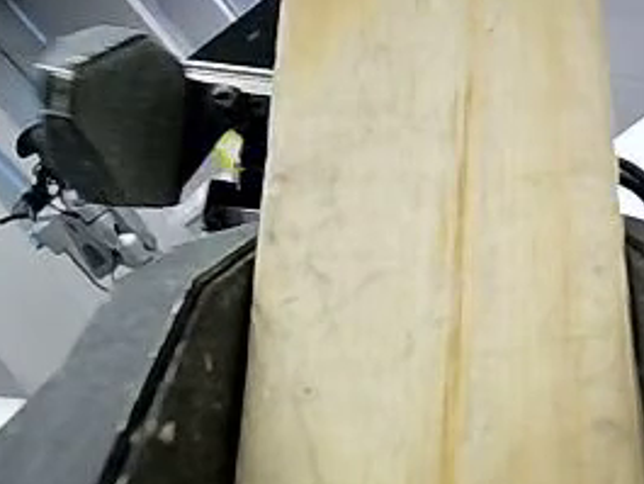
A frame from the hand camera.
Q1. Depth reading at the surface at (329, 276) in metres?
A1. 0.082 meters

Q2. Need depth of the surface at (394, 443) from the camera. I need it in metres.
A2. 0.076 meters

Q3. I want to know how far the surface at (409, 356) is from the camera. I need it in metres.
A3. 0.078 meters

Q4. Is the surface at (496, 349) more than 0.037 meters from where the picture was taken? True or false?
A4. true

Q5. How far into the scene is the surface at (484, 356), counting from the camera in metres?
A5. 0.077 meters

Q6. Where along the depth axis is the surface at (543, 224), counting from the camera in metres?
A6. 0.080 meters

